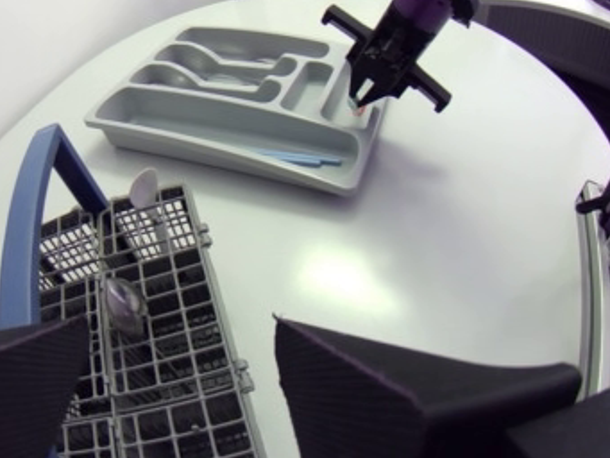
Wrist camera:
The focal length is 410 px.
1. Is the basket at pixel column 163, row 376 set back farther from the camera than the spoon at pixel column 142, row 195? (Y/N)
N
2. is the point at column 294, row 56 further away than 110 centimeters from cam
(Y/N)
N
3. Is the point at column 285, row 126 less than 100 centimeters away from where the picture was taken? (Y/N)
Y
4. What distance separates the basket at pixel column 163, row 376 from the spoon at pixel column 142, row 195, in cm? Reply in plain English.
The 3D distance between the basket at pixel column 163, row 376 and the spoon at pixel column 142, row 195 comes to 13.2 centimeters.
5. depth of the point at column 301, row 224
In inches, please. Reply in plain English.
Relative to the camera, the point at column 301, row 224 sits at a depth of 16.5 inches.
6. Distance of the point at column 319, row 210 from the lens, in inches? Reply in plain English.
The depth of the point at column 319, row 210 is 16.9 inches.
